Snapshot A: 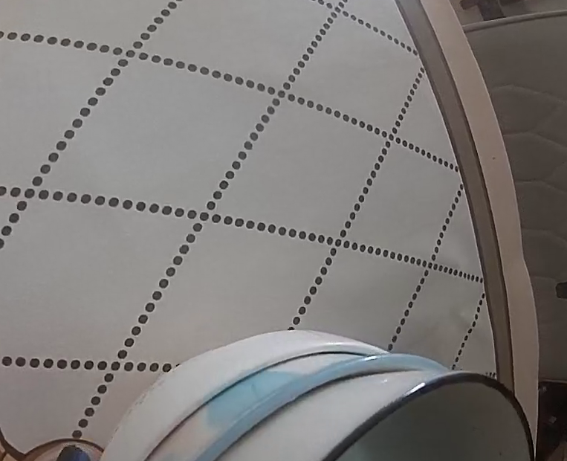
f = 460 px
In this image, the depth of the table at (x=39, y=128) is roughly 13.6 cm.
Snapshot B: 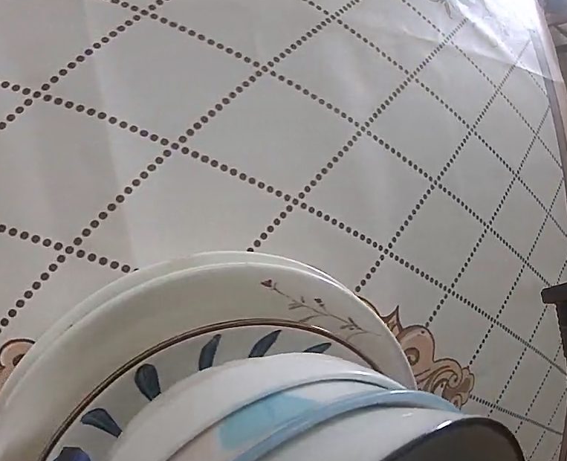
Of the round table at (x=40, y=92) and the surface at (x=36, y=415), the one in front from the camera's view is the surface at (x=36, y=415).
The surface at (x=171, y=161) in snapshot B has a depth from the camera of 19.1 cm.
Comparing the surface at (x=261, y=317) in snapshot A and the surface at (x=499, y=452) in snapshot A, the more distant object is the surface at (x=261, y=317) in snapshot A.
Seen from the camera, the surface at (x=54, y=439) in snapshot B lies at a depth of 11.9 cm.
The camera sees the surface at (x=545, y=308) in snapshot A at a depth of 45.3 cm.
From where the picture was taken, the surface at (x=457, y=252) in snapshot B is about 28.5 cm away.
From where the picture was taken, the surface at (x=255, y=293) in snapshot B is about 16.0 cm away.
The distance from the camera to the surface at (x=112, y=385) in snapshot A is 14.6 cm.
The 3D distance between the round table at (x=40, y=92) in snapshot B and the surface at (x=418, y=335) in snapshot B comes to 23.8 cm.
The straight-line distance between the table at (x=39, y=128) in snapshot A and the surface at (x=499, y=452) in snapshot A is 17.9 cm.
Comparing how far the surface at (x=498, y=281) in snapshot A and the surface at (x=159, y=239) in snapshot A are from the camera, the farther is the surface at (x=498, y=281) in snapshot A.
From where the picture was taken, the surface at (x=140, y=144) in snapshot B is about 18.4 cm away.
